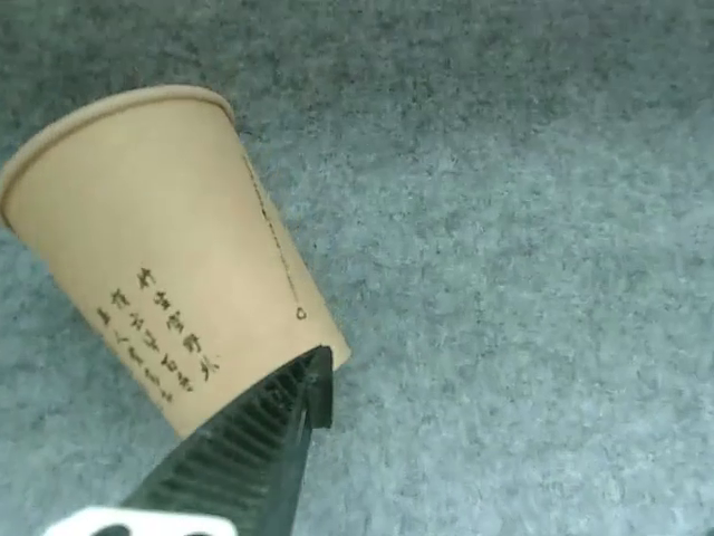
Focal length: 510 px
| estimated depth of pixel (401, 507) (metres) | 0.182 |
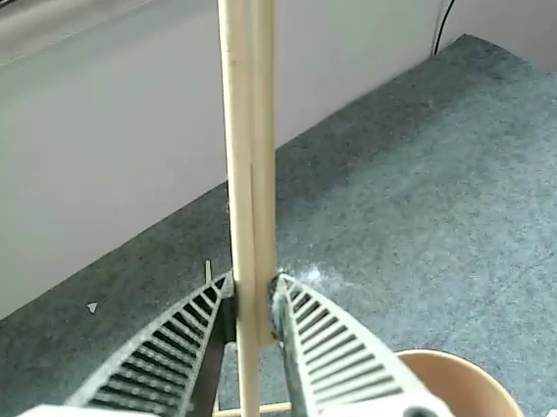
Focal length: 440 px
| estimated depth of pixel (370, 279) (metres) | 0.444 |
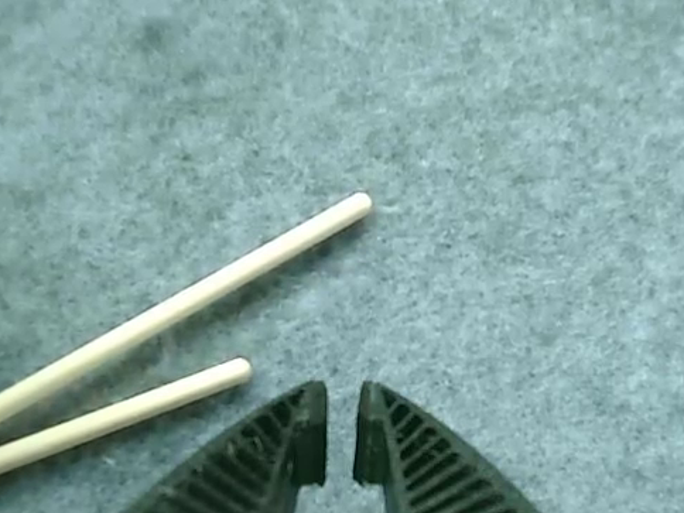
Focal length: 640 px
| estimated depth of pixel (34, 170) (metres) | 0.226 |
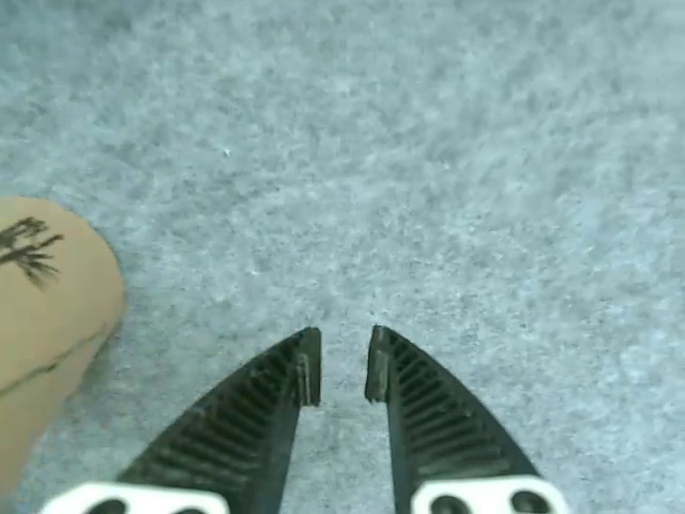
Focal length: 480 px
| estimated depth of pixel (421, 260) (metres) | 0.165 |
